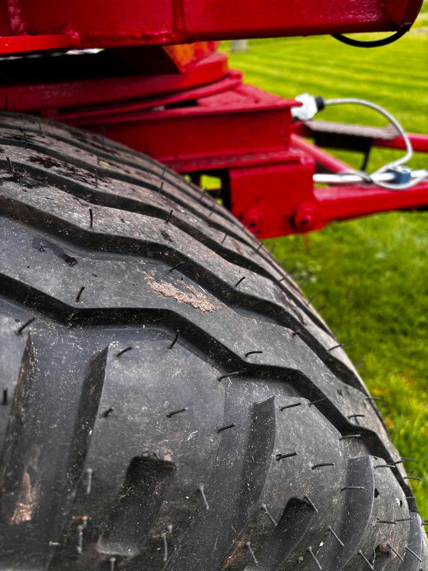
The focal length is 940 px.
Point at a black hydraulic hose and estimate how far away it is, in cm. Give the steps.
Pixel: (373, 41)
Edge pixels: (335, 39), (408, 30)
Apparent size = √((408 - 335)² + (39 - 30)²) = 74 px
Physical size ≈ 12.0 cm
Distance = focal length × physical size / apparent size = 940 × 12.0 / 74 = 152.4 cm
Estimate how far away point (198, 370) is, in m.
1.212
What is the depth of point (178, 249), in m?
1.300
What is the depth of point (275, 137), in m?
1.755
